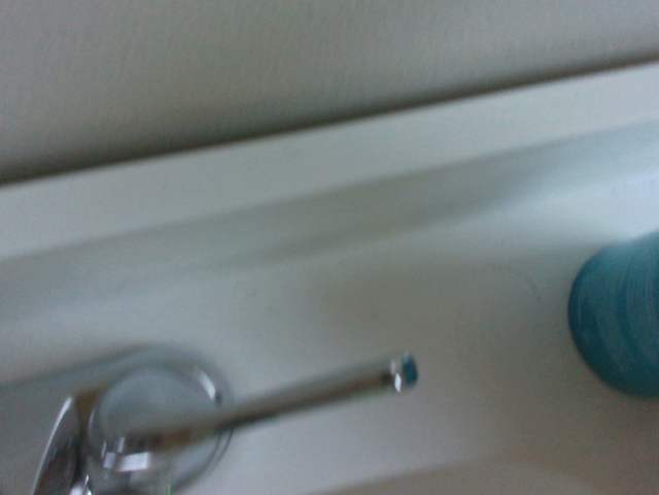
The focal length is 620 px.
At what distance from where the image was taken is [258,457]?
236 millimetres

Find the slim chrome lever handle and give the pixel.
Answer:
(300, 396)

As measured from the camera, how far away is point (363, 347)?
250 mm

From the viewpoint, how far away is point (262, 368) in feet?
0.797

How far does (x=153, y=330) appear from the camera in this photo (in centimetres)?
24.2

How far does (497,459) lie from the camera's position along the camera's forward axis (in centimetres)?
24.8

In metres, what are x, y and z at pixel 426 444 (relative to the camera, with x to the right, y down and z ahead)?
(0.037, 0.079, 0.245)

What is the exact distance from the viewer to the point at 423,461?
24.3cm

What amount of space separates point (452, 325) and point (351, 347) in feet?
0.142

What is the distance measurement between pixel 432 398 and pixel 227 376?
0.268ft

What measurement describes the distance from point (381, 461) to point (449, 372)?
44 millimetres

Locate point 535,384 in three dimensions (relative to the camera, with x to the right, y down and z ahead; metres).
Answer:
(0.084, 0.058, 0.257)

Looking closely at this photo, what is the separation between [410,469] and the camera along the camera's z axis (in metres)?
0.241

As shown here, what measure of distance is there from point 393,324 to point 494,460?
65mm

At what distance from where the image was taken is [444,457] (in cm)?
24.5
